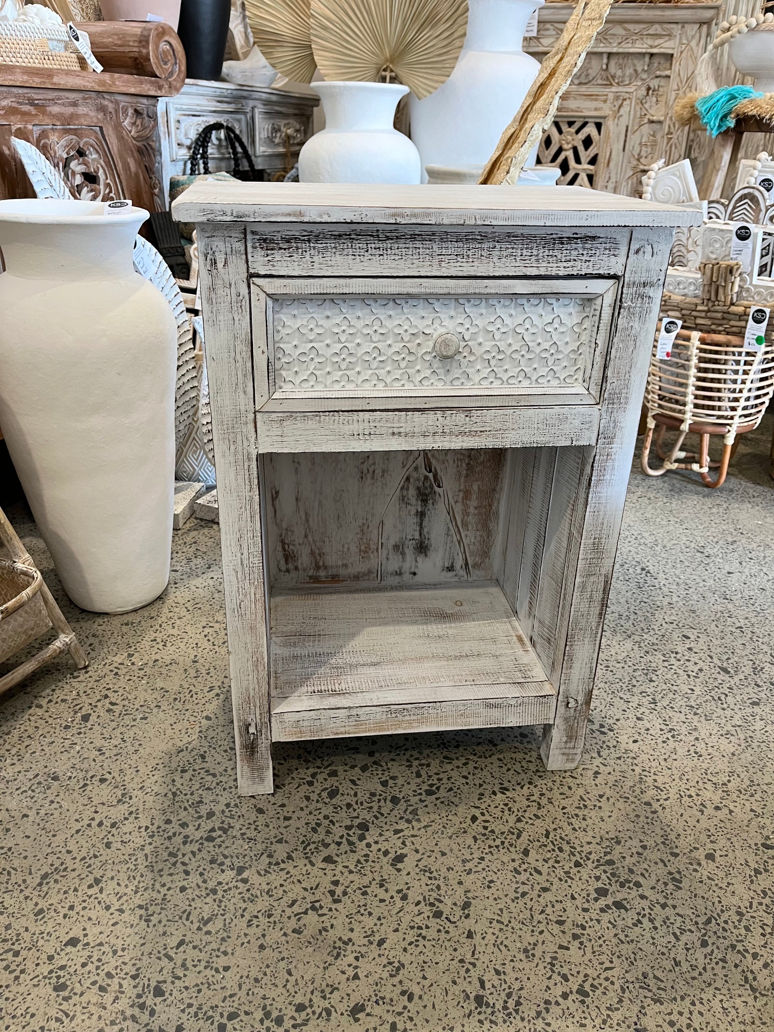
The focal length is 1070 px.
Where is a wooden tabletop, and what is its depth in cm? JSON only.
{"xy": [420, 205], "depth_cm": 107.0}
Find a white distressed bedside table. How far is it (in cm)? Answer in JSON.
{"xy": [420, 447], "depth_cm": 116.4}
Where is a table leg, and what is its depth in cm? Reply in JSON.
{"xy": [607, 497], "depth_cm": 121.4}
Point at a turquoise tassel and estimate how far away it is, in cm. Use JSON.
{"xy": [722, 106], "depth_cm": 233.6}
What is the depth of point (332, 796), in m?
1.299
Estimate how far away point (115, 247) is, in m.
1.452
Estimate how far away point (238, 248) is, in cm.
106.1
